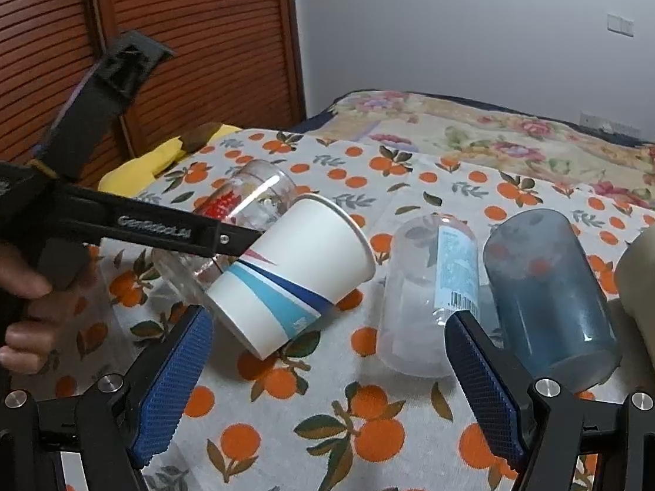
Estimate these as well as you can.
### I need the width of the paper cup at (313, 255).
5.6 cm

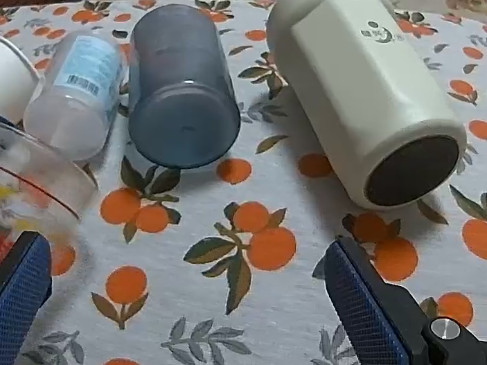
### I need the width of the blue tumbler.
6.1 cm

